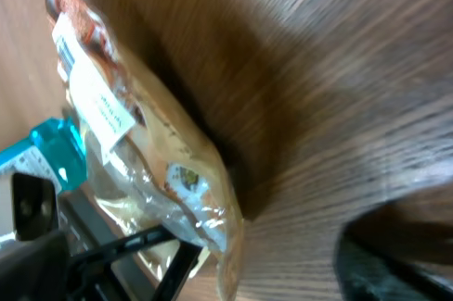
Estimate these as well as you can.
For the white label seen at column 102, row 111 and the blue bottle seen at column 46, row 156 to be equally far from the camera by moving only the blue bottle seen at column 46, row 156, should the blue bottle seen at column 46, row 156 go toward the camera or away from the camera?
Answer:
toward the camera
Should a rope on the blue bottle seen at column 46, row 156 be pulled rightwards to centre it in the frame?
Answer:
yes
